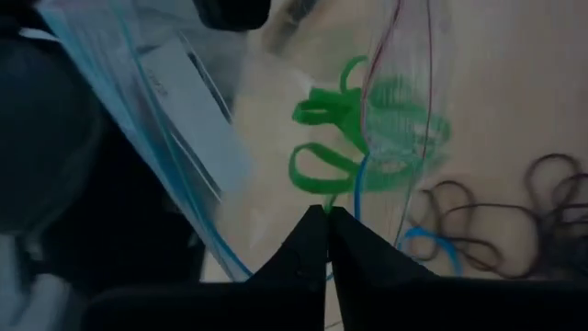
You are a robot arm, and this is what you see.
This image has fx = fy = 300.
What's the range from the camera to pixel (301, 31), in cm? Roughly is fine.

35

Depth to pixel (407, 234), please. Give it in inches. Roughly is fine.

10

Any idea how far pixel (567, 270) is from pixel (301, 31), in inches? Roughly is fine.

13

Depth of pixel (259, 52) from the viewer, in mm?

377

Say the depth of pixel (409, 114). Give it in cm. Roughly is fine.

27

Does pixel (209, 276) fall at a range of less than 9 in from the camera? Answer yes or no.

No.

